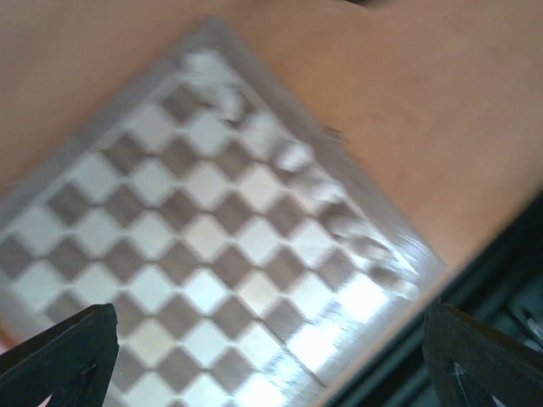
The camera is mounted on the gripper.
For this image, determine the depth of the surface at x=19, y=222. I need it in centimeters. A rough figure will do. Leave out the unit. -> 26
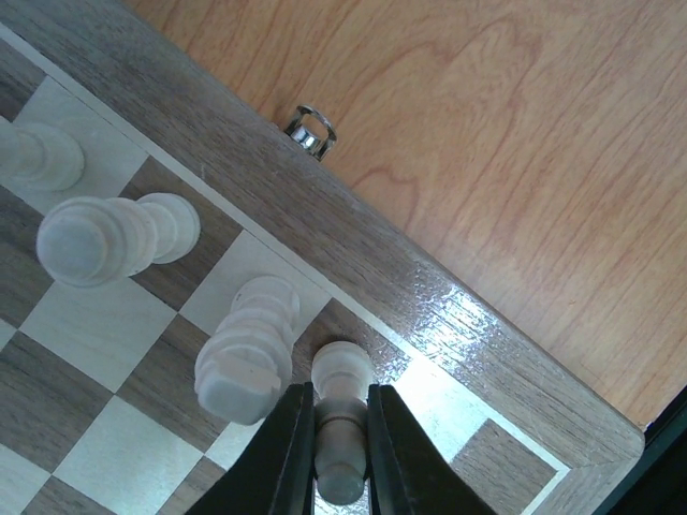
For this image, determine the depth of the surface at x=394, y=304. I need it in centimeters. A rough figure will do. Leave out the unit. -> 12
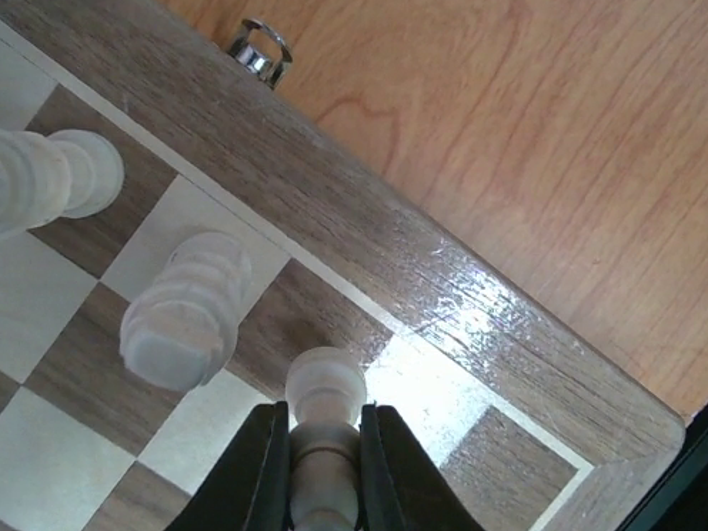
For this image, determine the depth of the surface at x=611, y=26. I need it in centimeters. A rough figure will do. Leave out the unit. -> 15
